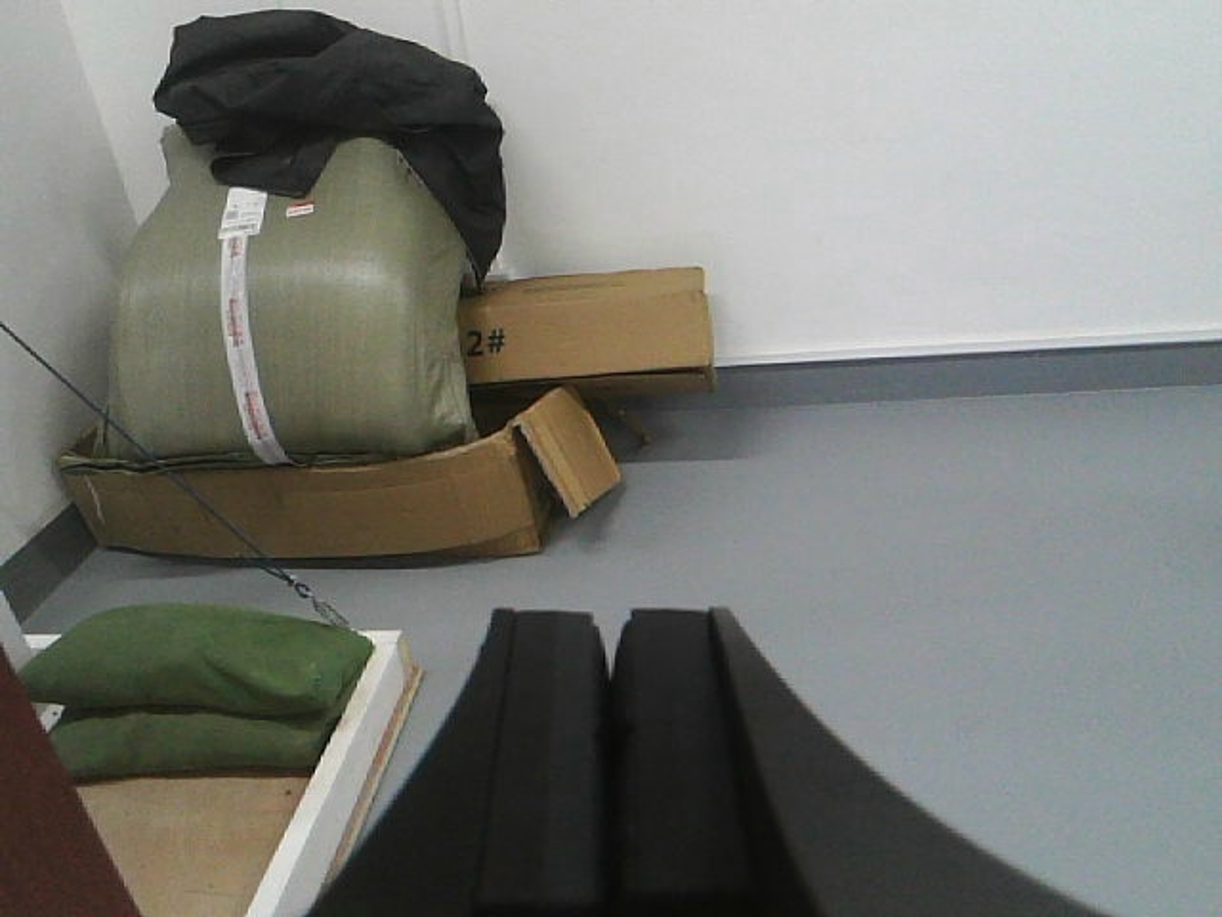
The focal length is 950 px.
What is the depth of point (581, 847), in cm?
8.8
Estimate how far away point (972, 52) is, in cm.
175.5
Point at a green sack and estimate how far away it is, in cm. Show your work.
Location: (218, 658)
Edges: (43, 651), (362, 666)
Size in the image = sqrt((362 - 43)**2 + (666 - 651)**2) = 319 px
True size ~ 44.2 cm
Depth = focal length * true size / size in the image = 950 * 44.2 / 319 = 131.6 cm
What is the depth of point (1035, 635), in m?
1.409
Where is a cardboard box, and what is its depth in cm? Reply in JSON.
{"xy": [631, 333], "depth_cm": 179.6}
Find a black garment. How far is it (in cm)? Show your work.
Location: (273, 85)
Edges: (171, 57), (503, 181)
Size in the image = sqrt((503 - 171)**2 + (181 - 57)**2) = 354 px
True size ~ 61.8 cm
Depth = focal length * true size / size in the image = 950 * 61.8 / 354 = 165.8 cm
